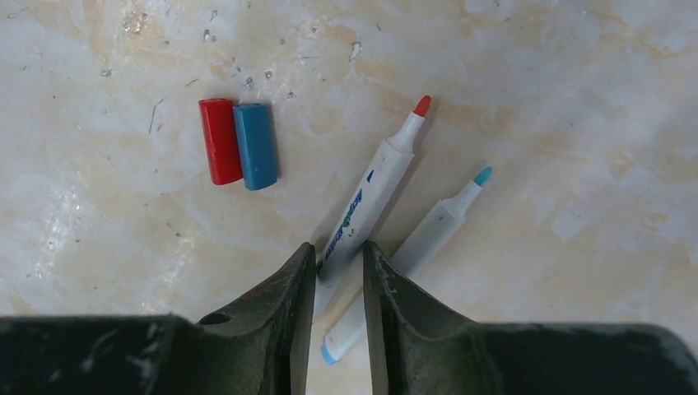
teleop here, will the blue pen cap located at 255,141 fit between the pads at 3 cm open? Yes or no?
yes
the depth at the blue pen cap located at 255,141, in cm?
12.8 cm.
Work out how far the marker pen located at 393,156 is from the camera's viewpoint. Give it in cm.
That's 12.3 cm.
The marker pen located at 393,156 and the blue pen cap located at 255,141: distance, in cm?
Best guess: 5.0 cm.
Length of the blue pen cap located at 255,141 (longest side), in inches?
Probably 1.2 in.
